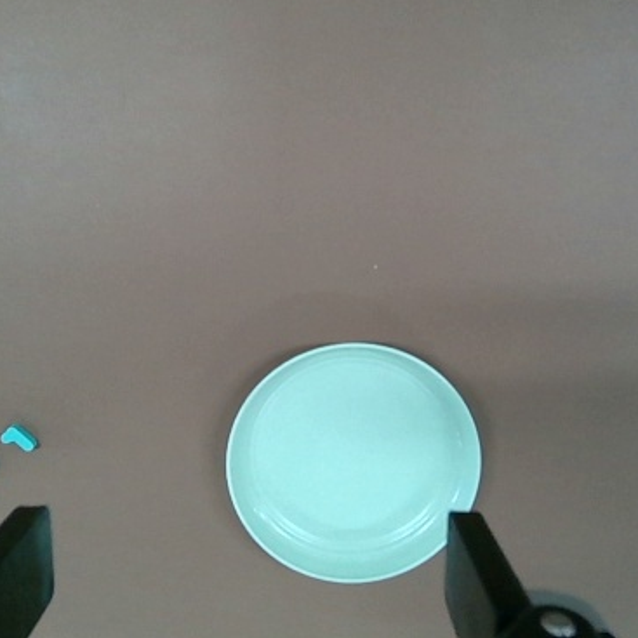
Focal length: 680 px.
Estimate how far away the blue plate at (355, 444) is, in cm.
54.7
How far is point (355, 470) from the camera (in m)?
0.546
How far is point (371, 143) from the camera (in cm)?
50.8
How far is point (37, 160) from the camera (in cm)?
51.3
